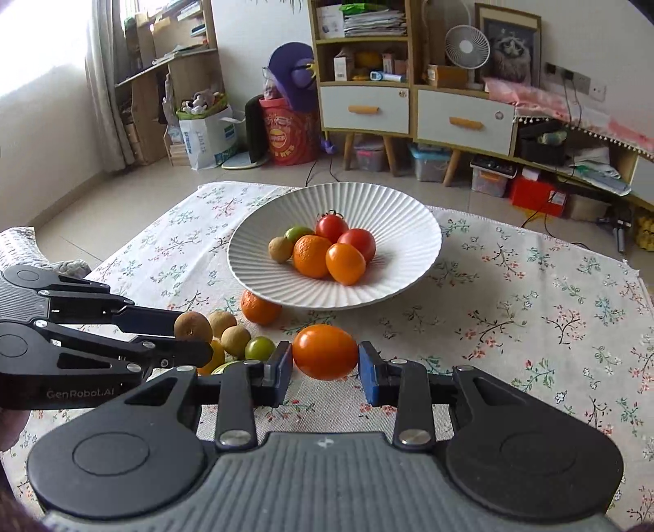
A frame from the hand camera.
The distance from the camera to the point at (215,170) is 151.1 cm.
The orange cherry tomato located at (325,351) sits 13.3 cm from the camera.
The point at (435,152) sits 108.5 cm from the camera.
Comparing the point at (235,291) with the point at (135,123), the nearer to the camera is the point at (235,291).
Looking through the camera, the point at (176,194) is about 136.6 cm away.
Relative to the camera, the point at (433,382) sits at a depth of 8.6 cm.
Seen from the camera, the point at (84,373) lies at a depth of 8.9 cm.
